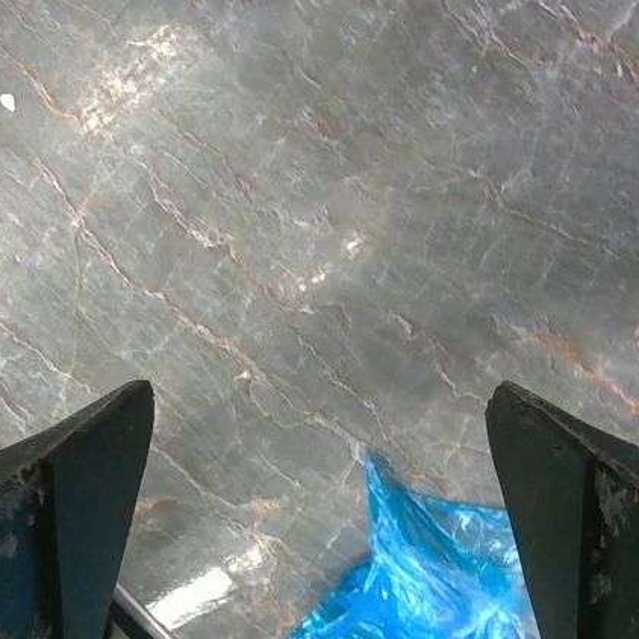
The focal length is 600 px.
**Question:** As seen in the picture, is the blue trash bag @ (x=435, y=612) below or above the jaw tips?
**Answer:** below

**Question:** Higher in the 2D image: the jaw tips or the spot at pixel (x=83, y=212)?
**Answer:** the spot at pixel (x=83, y=212)

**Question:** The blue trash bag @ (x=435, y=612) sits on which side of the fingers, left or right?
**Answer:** right

